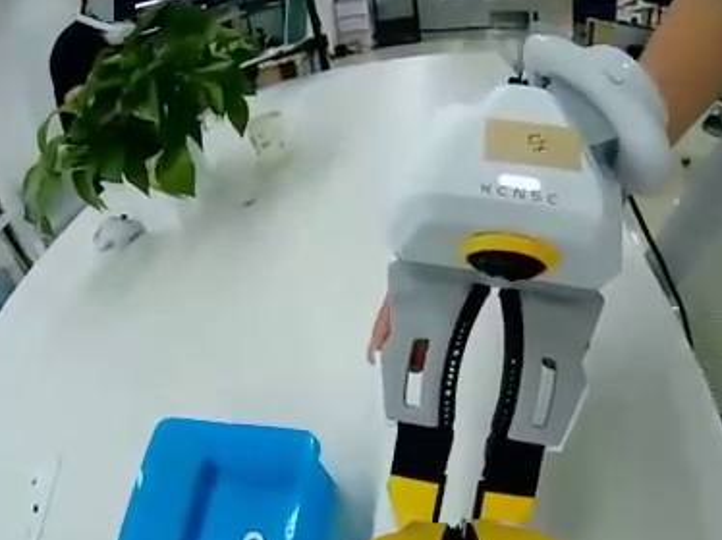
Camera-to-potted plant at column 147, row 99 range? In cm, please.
39.7 centimeters

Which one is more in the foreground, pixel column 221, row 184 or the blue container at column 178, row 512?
The blue container at column 178, row 512

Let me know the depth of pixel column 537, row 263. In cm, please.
10.3 centimeters

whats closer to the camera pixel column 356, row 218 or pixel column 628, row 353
Pixel column 628, row 353

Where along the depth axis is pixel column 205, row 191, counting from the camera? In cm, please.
69.2 centimeters

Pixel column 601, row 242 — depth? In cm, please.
9.4 centimeters

